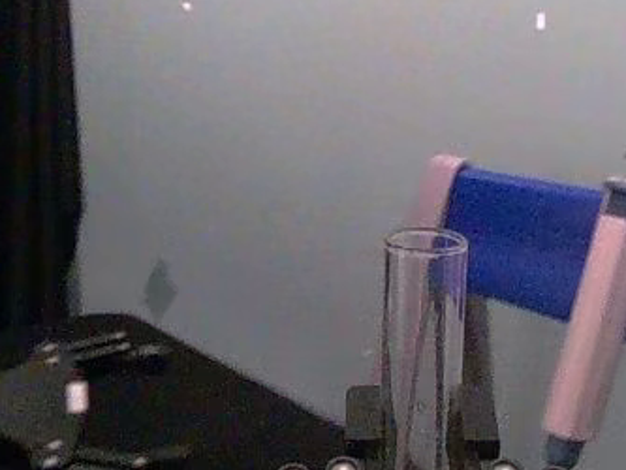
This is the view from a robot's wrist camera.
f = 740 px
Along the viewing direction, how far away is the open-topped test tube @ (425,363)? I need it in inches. Approx. 5.6 inches.
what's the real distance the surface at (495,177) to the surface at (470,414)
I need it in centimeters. Approx. 28.4 centimeters.
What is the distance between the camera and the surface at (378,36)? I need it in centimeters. Approx. 60.2 centimeters.
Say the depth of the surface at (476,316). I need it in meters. Approx. 0.471 meters.
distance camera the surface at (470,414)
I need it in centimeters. Approx. 14.7 centimeters.
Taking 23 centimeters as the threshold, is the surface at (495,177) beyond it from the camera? Yep.
